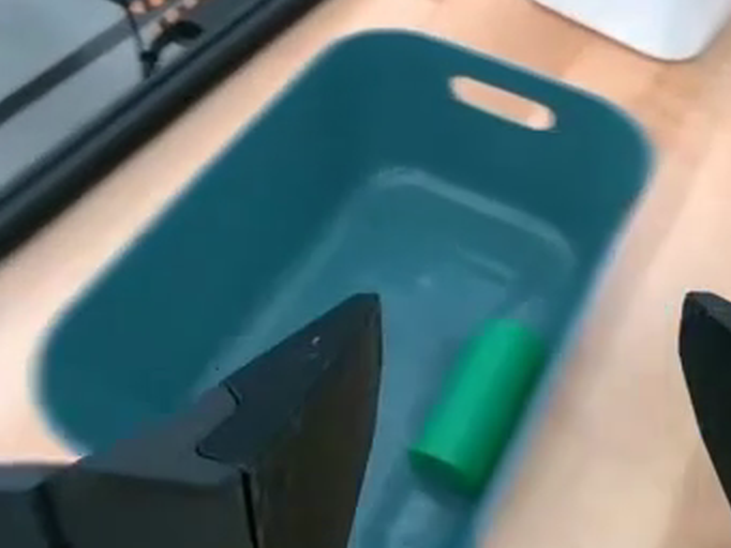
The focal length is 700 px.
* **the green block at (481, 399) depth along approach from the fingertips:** 11.5 centimeters
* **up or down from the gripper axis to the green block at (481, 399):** down
